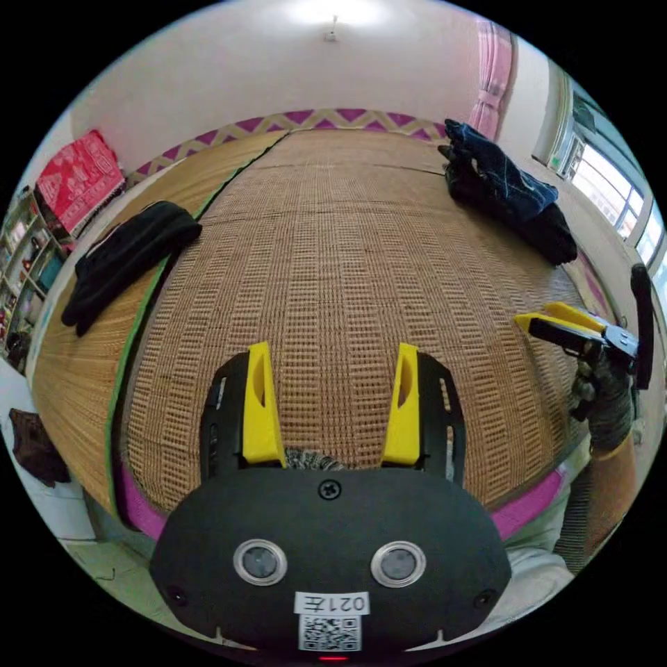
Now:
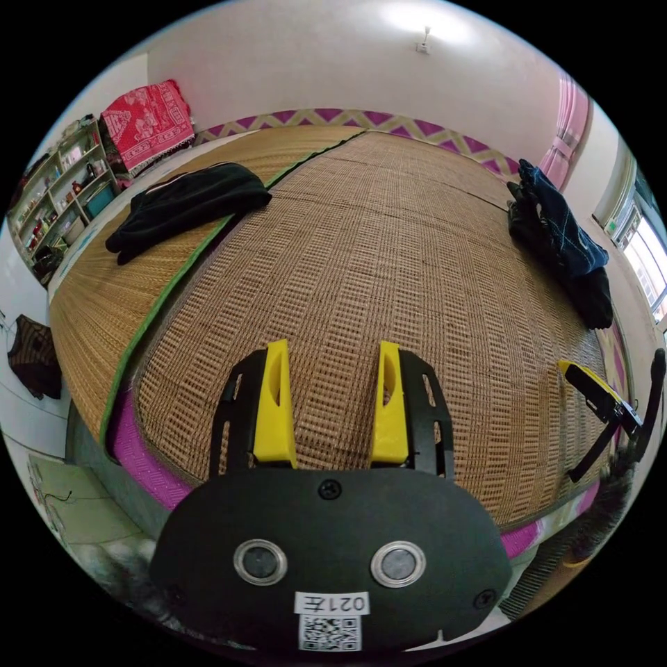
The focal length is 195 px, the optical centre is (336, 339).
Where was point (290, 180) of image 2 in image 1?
[219, 204]
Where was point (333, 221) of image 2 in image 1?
[267, 234]
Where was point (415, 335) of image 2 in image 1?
[373, 329]
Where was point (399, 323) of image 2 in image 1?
[353, 321]
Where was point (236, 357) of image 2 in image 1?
[202, 401]
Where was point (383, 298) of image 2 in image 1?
[332, 300]
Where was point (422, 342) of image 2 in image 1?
[382, 334]
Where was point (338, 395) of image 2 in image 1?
[309, 413]
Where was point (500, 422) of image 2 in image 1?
[486, 390]
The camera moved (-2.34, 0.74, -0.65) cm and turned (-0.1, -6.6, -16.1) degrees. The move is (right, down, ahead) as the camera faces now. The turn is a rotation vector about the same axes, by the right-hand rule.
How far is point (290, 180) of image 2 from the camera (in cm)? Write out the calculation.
Match in image 1: (219, 204)
Lens distortion: too large to triangulate
Estimated depth ≈ 35.6 cm
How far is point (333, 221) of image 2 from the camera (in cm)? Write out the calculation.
Match in image 1: (267, 234)
Lens distortion: too large to triangulate
Estimated depth ≈ 29.0 cm
